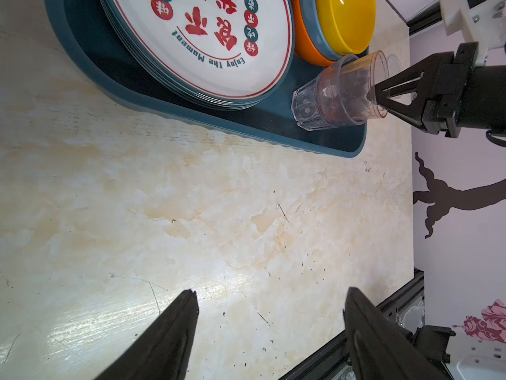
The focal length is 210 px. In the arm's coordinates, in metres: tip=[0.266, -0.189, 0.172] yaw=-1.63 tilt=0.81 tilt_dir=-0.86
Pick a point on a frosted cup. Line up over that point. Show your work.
Frosted cup: pixel (336, 102)
Spot straight below the gripper: (172, 241)
Gap right in the picture: about 0.167 m
Gap up in the picture: about 0.154 m
Picture right, in the arm's axes = (cos(yaw), sin(yaw)) = (cos(-1.63), sin(-1.63)) = (-0.059, -0.998)
Picture up, in the arm's axes = (-sin(yaw), cos(yaw)) = (0.998, -0.059)
Move = gap right * picture right + gap up * picture up = 0.167 * (-0.059, -0.998) + 0.154 * (0.998, -0.059) = (0.144, -0.176) m
Goal = tip + move = (0.266, -0.189) + (0.144, -0.176) = (0.410, -0.365) m
Length of the move = sqrt(0.144^2 + (-0.176)^2) = 0.227 m
Lined up before the move (within 0.02 m)? 0.227 >= 0.02, so no
